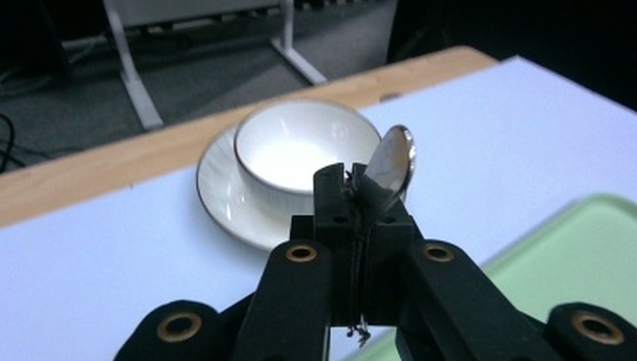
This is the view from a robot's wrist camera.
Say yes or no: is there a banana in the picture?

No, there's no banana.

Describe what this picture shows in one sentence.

A black gripper holds a shiny spoon in front of a white cup and saucer on a table with a white covering, with a green tray off to the right.

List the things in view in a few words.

Cup, saucer, spoon, green tray, gripper, table

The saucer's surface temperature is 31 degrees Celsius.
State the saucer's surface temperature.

The saucer's surface temperature is 31 degrees Celsius.

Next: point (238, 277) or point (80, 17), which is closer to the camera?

Point (238, 277)

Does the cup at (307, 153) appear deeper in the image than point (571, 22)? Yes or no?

No

